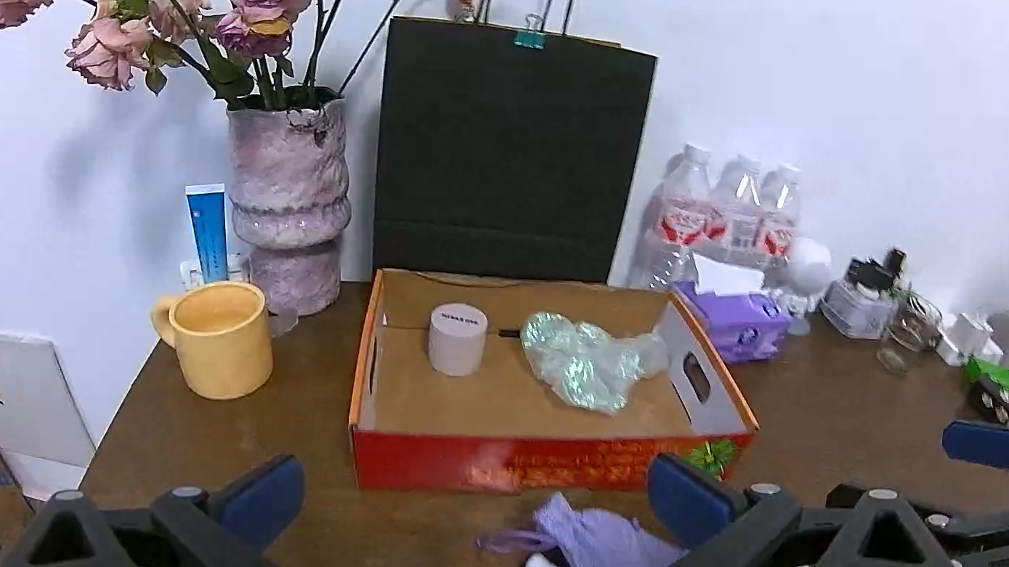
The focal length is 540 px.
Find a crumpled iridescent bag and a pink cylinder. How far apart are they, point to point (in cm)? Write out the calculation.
Crumpled iridescent bag: at (584, 361), depth ≈ 49.6 cm
Pink cylinder: at (458, 340), depth ≈ 50.3 cm
Gap in the image plane ≈ 11.8 cm
Depth gap = 50.3 − 49.6 = 0.7 cm
Straight-line distance = √(gap in the image plane² + depth gap²) = √(11.8² + 0.7²) = 11.8 cm
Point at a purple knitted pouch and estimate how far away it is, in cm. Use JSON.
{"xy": [602, 545], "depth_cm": 33.7}
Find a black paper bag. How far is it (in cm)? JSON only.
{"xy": [508, 157], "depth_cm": 49.3}
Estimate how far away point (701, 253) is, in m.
0.629
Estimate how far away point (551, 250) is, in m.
0.548
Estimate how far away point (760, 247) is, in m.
0.632
